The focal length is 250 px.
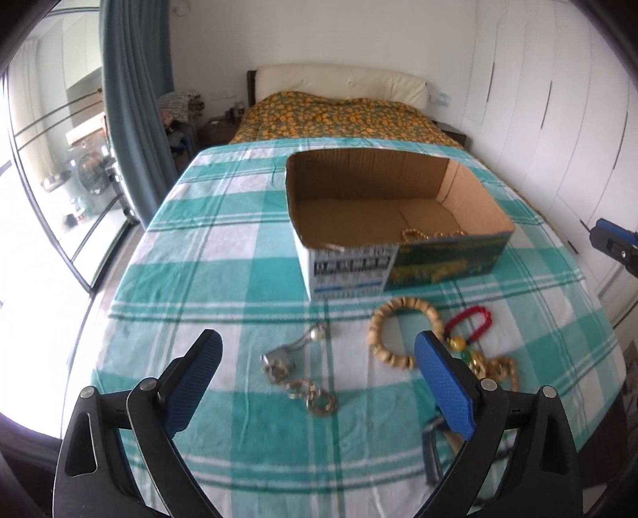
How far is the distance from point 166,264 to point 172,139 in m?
1.918

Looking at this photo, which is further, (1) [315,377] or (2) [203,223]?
(2) [203,223]

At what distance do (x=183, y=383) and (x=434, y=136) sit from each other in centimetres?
217.1

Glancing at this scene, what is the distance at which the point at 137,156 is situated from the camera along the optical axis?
3.894 feet

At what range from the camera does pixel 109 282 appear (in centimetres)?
120.6

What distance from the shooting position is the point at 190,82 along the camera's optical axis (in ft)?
5.554

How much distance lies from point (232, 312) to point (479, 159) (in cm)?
289.3

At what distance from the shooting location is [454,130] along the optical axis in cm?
208.9

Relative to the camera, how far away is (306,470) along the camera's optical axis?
0.496ft

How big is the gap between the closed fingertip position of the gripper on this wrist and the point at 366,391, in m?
0.120

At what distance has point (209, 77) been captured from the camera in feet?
5.590

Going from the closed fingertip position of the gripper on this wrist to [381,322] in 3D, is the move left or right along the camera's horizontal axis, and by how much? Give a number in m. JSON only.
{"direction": "right", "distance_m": 0.068}

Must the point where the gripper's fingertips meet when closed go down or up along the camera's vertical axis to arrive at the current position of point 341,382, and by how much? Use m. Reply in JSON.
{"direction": "down", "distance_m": 0.076}

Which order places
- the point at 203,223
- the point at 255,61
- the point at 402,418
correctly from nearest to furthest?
the point at 402,418
the point at 203,223
the point at 255,61

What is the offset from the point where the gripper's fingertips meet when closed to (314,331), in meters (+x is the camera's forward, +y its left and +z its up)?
(0.111, 0.002, -0.033)

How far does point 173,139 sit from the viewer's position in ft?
5.280

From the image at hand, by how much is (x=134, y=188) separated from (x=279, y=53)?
5.652 ft

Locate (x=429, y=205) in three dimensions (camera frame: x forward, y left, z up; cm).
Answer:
(41.1, -20.7, 10.8)

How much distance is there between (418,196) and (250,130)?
1.638 metres

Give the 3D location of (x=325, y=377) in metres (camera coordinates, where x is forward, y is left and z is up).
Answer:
(0.214, -0.008, -0.107)

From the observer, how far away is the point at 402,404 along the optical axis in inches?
7.59

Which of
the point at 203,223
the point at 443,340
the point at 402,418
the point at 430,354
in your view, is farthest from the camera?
the point at 203,223

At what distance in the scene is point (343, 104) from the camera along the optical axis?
1.801 m

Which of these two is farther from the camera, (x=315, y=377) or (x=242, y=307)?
(x=242, y=307)

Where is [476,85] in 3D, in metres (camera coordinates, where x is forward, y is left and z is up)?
(1.740, -1.770, 1.973)

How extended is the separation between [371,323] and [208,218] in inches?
12.00

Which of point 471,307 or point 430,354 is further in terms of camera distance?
point 471,307
